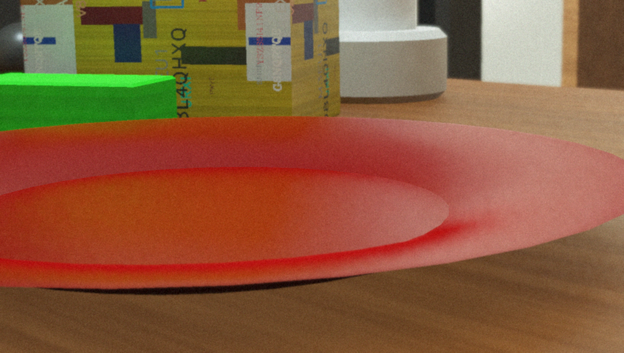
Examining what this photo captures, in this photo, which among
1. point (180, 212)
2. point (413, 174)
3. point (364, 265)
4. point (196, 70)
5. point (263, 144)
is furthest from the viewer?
point (196, 70)

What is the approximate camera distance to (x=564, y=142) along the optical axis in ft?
1.080

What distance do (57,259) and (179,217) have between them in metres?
0.046

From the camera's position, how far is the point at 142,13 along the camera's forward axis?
46.1 cm

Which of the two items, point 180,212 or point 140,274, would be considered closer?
point 140,274

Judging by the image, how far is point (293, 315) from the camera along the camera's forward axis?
215 mm

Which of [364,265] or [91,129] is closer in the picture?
[364,265]

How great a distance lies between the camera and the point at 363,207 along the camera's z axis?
0.292 metres

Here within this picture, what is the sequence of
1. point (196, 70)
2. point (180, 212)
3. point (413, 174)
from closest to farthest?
point (180, 212) < point (413, 174) < point (196, 70)

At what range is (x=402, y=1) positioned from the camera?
0.561m

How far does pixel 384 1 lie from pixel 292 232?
0.310m

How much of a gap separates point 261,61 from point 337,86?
0.221 feet

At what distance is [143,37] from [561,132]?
0.174 m

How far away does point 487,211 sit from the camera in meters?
0.265

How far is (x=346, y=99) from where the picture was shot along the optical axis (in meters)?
0.555

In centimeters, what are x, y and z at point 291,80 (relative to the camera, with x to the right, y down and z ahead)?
(-0.8, -3.8, 44.7)

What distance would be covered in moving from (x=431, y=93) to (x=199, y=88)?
146 mm

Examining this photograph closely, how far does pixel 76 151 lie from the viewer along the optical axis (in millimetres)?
358

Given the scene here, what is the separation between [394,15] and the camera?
56.0 cm

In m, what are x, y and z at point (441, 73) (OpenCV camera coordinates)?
(0.065, -0.052, 0.567)

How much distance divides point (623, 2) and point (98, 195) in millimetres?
1850

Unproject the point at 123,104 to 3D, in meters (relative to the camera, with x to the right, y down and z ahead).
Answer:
(-0.068, -0.026, 0.406)

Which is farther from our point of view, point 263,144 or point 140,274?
point 263,144
